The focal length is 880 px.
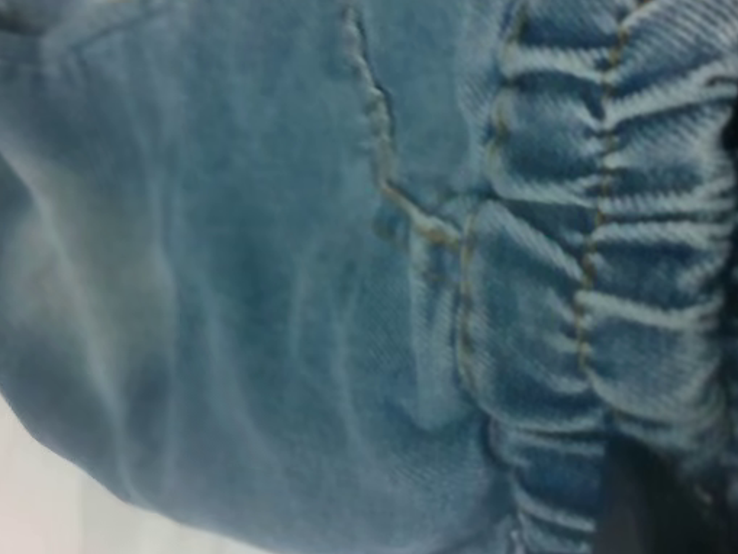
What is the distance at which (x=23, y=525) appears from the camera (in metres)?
0.486

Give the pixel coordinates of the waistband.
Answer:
(627,200)

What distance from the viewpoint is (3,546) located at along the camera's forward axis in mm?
515

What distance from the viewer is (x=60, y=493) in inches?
17.40

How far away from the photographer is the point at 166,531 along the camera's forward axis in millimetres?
351

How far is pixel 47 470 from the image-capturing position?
454 mm
